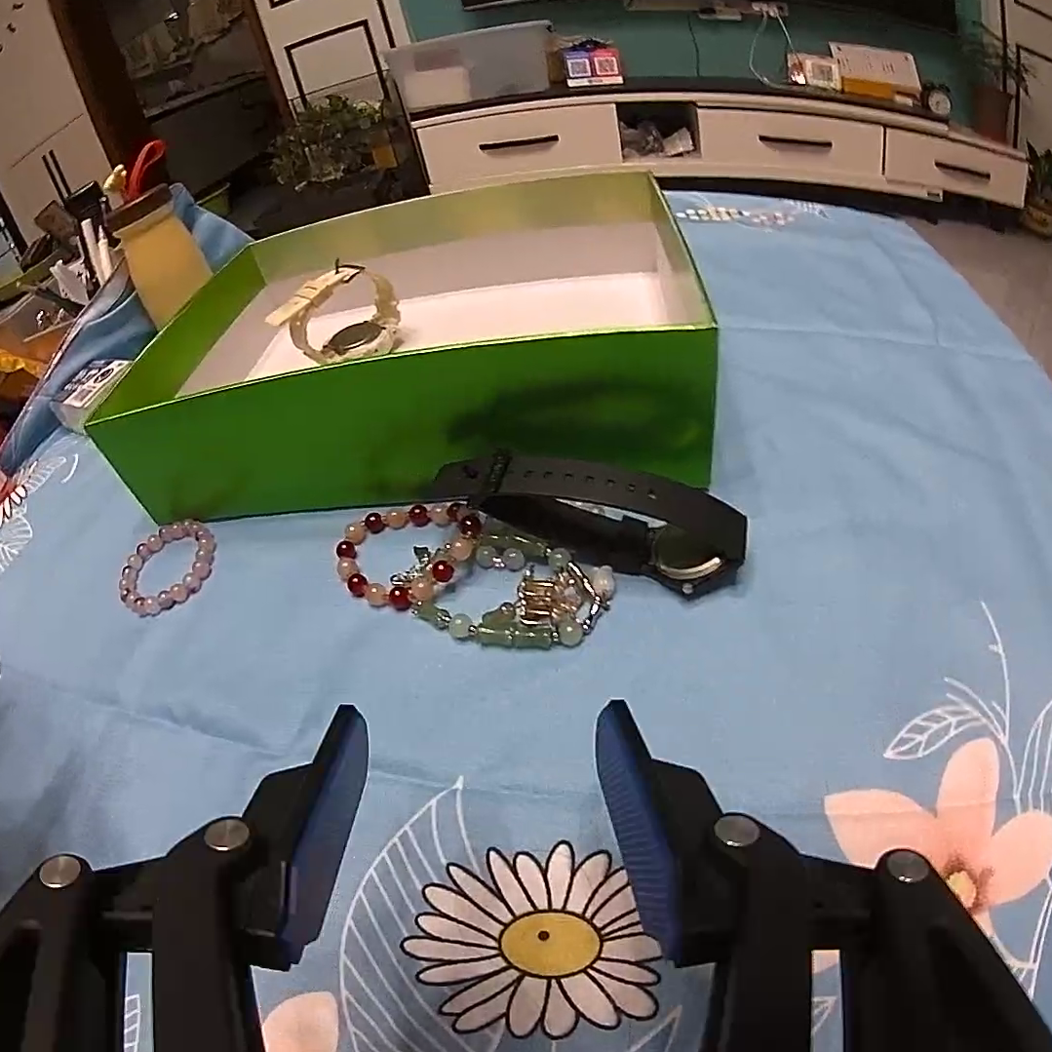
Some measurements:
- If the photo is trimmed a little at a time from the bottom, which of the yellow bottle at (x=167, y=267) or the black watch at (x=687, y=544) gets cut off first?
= the black watch
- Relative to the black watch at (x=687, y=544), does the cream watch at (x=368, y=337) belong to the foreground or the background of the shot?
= the background
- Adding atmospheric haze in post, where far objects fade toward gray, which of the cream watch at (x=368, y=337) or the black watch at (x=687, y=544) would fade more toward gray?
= the cream watch
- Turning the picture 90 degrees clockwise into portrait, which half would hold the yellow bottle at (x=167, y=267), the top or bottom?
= top
